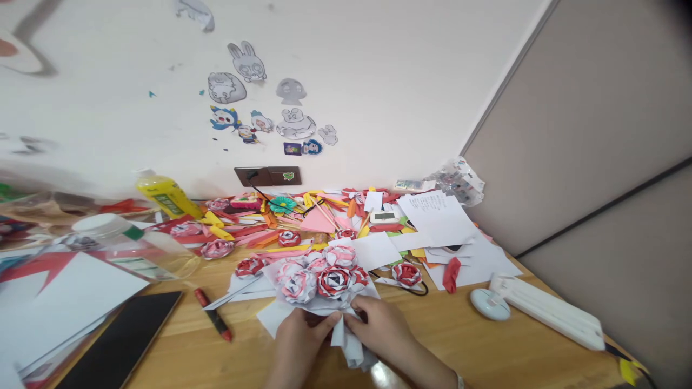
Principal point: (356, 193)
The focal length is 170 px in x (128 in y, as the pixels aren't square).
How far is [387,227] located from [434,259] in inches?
5.51

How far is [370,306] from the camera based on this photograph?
0.263 m

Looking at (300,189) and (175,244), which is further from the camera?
(300,189)

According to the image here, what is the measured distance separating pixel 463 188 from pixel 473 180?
0.174ft

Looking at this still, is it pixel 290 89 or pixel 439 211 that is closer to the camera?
pixel 290 89

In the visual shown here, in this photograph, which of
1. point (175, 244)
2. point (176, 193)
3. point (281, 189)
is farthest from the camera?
point (281, 189)

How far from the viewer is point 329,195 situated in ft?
1.889

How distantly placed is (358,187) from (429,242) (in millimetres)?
326

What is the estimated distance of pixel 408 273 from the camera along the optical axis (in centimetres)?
33.9

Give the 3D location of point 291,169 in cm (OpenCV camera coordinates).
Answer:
(-19.0, -9.3, 50.6)

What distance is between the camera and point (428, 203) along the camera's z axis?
528 mm

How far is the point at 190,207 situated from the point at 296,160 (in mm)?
324

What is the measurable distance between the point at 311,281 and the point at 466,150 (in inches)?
23.85

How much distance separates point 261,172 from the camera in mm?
498

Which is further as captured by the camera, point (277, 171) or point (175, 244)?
point (277, 171)

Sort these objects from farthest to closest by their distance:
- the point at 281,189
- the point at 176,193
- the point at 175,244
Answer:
the point at 281,189 → the point at 176,193 → the point at 175,244

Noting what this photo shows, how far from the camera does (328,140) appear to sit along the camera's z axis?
46.2 cm

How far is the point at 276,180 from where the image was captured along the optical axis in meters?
0.528

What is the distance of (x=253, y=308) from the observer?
30.6 centimetres

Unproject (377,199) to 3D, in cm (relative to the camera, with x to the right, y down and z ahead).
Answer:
(6.8, 2.6, 55.3)

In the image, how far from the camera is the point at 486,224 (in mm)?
502

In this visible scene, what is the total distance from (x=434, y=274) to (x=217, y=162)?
64.4cm

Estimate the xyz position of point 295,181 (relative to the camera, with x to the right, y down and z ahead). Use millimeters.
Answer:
(-192, -51, 541)
